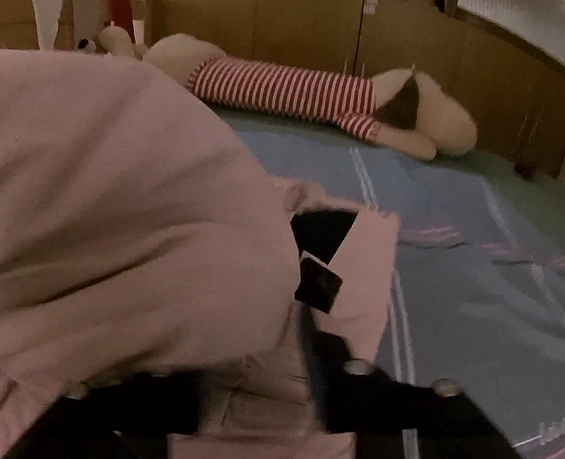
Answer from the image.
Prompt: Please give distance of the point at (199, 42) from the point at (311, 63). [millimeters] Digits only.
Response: 407

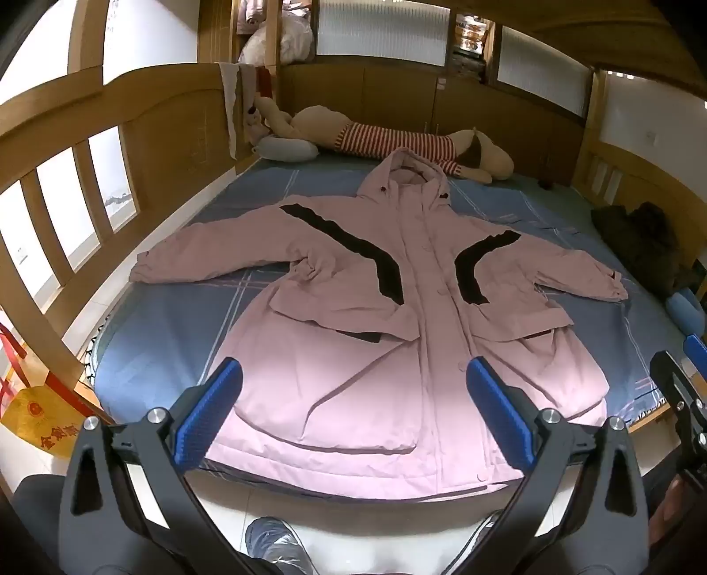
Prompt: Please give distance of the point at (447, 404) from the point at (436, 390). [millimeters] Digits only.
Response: 25

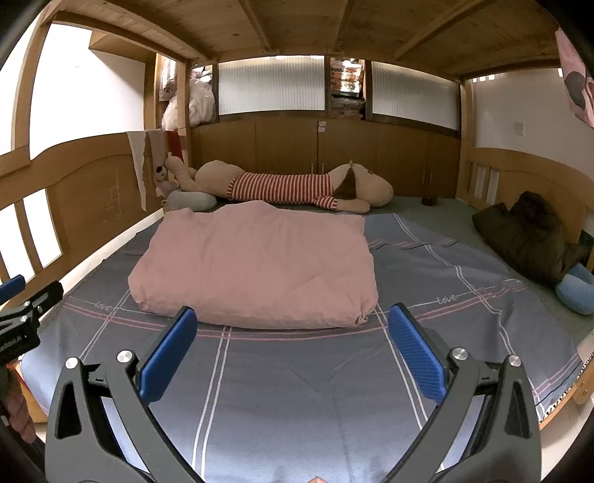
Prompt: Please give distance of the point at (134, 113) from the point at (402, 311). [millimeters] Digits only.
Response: 3149

